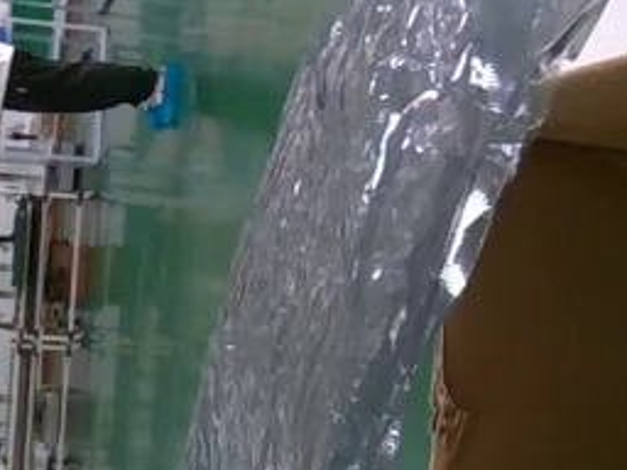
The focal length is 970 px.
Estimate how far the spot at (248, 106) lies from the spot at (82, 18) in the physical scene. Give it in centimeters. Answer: 276.9 cm.
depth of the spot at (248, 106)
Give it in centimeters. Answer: 335.1 cm.
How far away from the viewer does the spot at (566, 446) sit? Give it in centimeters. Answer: 37.0 cm.
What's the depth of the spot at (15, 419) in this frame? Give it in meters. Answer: 5.724 m.
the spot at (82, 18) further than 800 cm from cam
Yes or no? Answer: No.
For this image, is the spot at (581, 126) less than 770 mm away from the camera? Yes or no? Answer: Yes.
